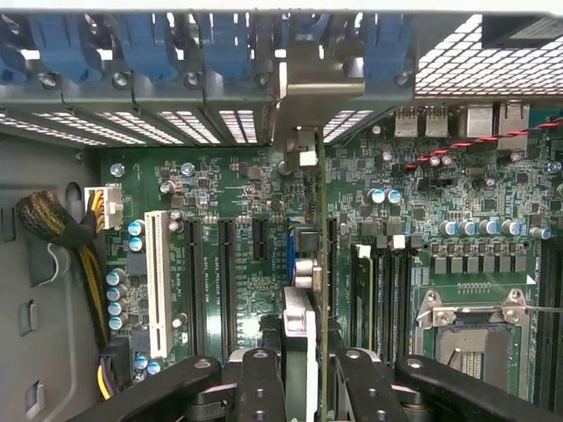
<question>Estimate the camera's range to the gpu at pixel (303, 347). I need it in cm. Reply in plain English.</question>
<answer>In this image, the depth of the gpu at pixel (303, 347) is roughly 11.9 cm.</answer>
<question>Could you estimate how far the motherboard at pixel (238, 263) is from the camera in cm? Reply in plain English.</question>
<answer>In this image, the depth of the motherboard at pixel (238, 263) is roughly 21.0 cm.</answer>
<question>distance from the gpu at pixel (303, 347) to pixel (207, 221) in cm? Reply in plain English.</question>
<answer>The estimated distance from pixel (207, 221) to the gpu at pixel (303, 347) is 11.1 cm.</answer>
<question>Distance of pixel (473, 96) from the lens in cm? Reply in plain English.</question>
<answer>Pixel (473, 96) lies at roughly 17.2 cm from the camera.</answer>
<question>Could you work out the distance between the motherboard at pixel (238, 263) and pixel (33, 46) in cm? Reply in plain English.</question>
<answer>The vector from the motherboard at pixel (238, 263) to pixel (33, 46) has a length of 14.6 cm.</answer>
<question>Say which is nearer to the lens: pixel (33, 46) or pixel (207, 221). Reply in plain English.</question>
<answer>Depth-wise, of pixel (33, 46) and pixel (207, 221), the nearer is pixel (33, 46).</answer>
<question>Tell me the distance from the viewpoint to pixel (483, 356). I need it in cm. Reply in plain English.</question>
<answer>Along the camera's viewing axis, pixel (483, 356) is 22.0 cm out.</answer>
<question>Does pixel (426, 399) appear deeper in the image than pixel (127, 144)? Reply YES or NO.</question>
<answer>NO.</answer>
